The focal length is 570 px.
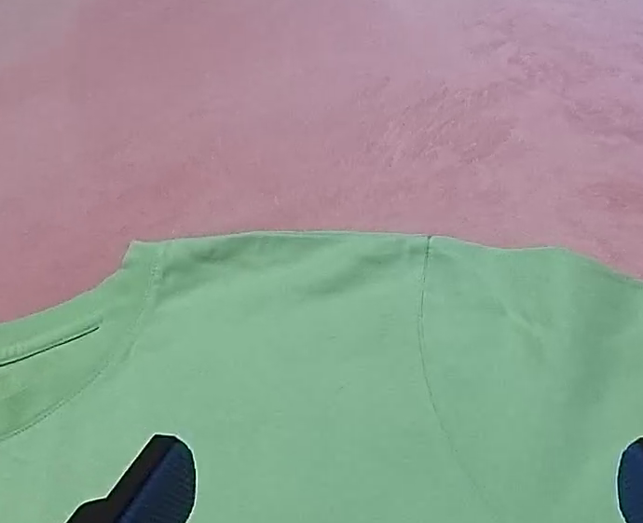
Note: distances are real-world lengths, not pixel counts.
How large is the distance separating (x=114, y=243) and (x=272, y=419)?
0.461ft

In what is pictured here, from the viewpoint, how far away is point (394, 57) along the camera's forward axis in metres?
0.378

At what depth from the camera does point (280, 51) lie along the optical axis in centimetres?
40.8

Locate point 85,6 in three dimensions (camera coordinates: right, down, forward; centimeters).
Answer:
(-29.2, -30.4, 60.2)

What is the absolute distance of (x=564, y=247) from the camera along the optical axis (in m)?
0.236

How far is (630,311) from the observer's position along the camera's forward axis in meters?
0.203

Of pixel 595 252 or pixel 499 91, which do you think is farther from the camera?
pixel 499 91

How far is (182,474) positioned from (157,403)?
0.370ft

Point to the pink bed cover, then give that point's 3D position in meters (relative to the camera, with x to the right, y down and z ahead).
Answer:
(310, 76), at (-0.009, -0.124, 0.373)

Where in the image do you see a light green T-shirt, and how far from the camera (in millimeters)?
(273, 403), 202 millimeters

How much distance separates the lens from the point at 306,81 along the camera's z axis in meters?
0.369

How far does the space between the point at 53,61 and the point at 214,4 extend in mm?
166

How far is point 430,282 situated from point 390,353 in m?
0.036

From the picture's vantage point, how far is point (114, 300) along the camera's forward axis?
0.249m

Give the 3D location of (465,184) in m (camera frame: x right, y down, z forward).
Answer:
(0.070, -0.039, 0.275)

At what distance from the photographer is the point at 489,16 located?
1.349ft

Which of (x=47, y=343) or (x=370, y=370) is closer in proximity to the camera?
(x=370, y=370)

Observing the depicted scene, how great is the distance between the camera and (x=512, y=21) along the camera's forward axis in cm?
39.9

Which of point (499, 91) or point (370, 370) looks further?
point (499, 91)
